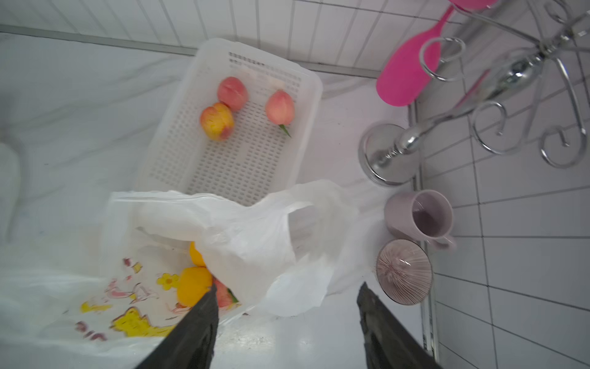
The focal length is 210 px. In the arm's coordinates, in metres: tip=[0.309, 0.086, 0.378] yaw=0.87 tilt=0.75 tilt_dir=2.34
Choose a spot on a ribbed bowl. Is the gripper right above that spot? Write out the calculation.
Ribbed bowl: at (404, 271)
Where the gripper would land: (270, 260)
Gap right in the picture ≈ 0.275 m
Gap up in the picture ≈ -0.018 m
Picture right, in the arm's axes = (cos(yaw), sin(yaw)) = (cos(0.87), sin(0.87)) = (0.645, 0.764)
Picture up, in the arm's axes = (-sin(yaw), cos(yaw)) = (-0.764, 0.645)
Move = gap right × picture right + gap up × picture up = 0.275 × (0.645, 0.764) + (-0.018) × (-0.764, 0.645) = (0.191, 0.198) m
Target = tip + move = (0.309, 0.086) + (0.191, 0.198) = (0.500, 0.284) m
Distance to move = √(0.191² + 0.198²) = 0.275 m
Lined up (within 0.02 m)? 0.275 ≥ 0.02, so no
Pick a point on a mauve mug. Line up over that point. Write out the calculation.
Mauve mug: at (422, 217)
Where the gripper would land: (270, 260)
Gap right in the picture ≈ 0.317 m
Gap up in the picture ≈ 0.085 m
Picture right, in the arm's axes = (cos(yaw), sin(yaw)) = (cos(0.87), sin(0.87)) = (0.645, 0.764)
Picture up, in the arm's axes = (-sin(yaw), cos(yaw)) = (-0.764, 0.645)
Move = gap right × picture right + gap up × picture up = 0.317 × (0.645, 0.764) + 0.085 × (-0.764, 0.645) = (0.140, 0.297) m
Target = tip + move = (0.309, 0.086) + (0.140, 0.297) = (0.449, 0.383) m
Distance to move = √(0.140² + 0.297²) = 0.328 m
Lined up already (within 0.02 m)? 0.328 ≥ 0.02, so no
